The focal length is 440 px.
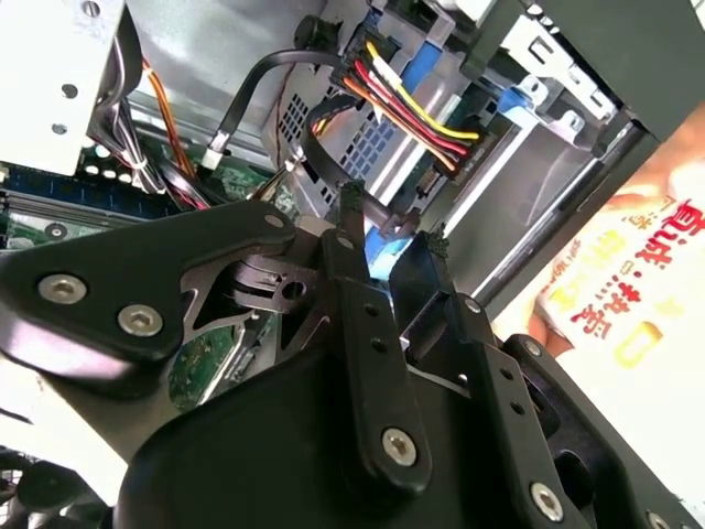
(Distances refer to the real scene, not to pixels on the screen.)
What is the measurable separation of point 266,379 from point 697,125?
57.8 centimetres

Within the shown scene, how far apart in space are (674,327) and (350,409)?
646mm

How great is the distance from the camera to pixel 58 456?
2.72 inches

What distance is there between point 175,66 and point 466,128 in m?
0.181

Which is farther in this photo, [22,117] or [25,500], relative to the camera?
[25,500]

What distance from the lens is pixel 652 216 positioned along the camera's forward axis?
60.6 cm

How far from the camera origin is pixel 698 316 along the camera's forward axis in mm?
544

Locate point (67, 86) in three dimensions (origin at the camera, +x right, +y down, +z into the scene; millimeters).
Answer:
(-68, -42, 104)

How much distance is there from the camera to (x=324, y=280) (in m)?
0.104

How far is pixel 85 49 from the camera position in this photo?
100 mm

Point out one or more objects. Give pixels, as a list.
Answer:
- disk wire (322, 155)

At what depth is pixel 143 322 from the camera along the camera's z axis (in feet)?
0.223

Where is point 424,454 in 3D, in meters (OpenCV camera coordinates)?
(0.011, 0.029, 0.065)

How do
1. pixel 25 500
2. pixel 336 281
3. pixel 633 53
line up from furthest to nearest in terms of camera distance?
pixel 25 500 → pixel 633 53 → pixel 336 281

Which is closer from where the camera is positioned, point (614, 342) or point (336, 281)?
point (336, 281)

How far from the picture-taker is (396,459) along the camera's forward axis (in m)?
0.062

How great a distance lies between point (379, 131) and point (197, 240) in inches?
5.33

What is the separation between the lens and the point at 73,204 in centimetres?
24.1
